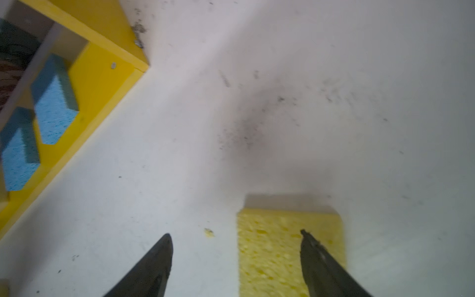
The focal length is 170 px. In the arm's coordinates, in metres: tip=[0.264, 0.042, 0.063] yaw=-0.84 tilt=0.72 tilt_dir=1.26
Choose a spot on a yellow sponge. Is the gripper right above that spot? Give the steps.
Yellow sponge: at (272, 244)
Going straight down, the gripper lands at: (255, 221)
Error right in the picture ≈ 0.012 m
Error up in the picture ≈ -0.014 m
Picture right, in the arm's axes = (cos(yaw), sin(yaw)) = (cos(-0.84), sin(-0.84)) = (0.667, -0.745)
Picture up, in the arm's axes = (-sin(yaw), cos(yaw)) = (0.745, 0.667)
Move = error right × picture right + error up × picture up = 0.012 × (0.667, -0.745) + (-0.014) × (0.745, 0.667) = (-0.002, -0.018) m
Target = tip + move = (0.264, 0.042) + (-0.002, -0.018) = (0.262, 0.024) m
Length of the move = √((-0.002)² + (-0.018)²) = 0.018 m
Lined up (within 0.02 m)? 0.018 < 0.02, so yes
